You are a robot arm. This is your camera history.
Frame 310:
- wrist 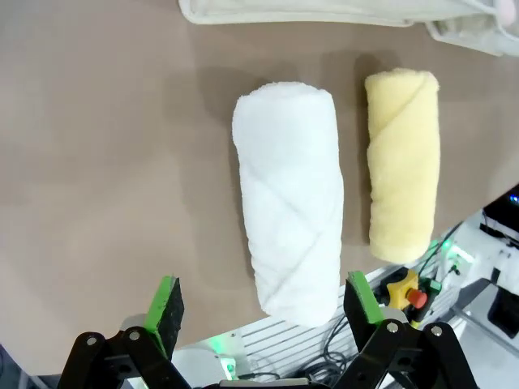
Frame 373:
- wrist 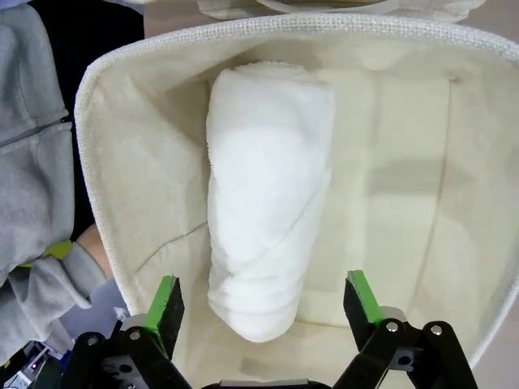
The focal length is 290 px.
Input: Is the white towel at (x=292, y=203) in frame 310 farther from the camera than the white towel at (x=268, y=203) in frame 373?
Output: yep
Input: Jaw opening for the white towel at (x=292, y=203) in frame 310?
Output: approximately 3.3 inches
